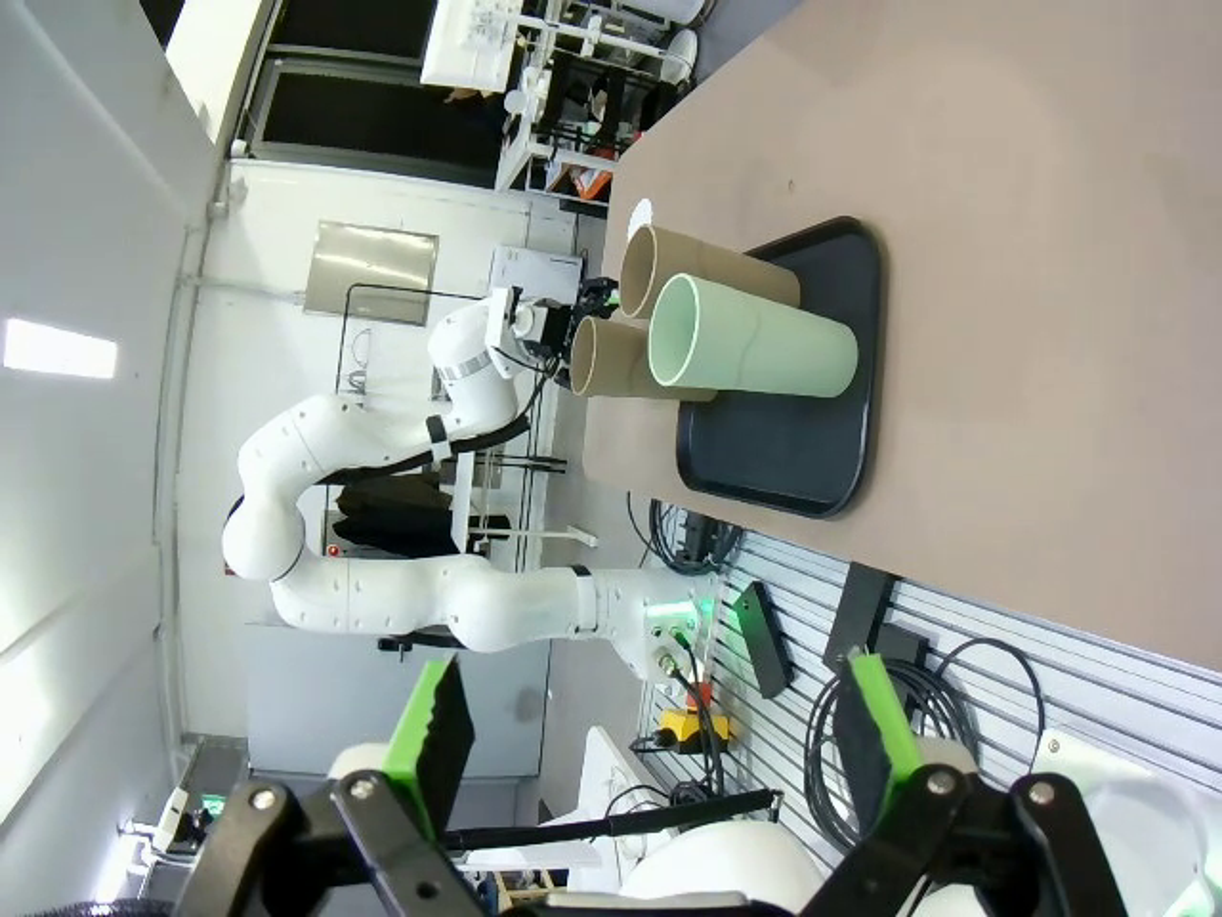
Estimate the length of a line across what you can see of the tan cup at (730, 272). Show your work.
Actual size ≈ 16.3 cm
Opposite edges: (621, 272), (791, 272)
Apparent size = 791 - 621 = 170 px
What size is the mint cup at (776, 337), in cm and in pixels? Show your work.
Actual size ≈ 17.4 cm
Opposite edges: (649, 327), (856, 344)
Apparent size = sqrt((856 - 649)^2 + (344 - 327)^2) = 208 px
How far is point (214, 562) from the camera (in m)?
3.977
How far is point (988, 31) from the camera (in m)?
0.385
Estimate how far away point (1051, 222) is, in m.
0.356
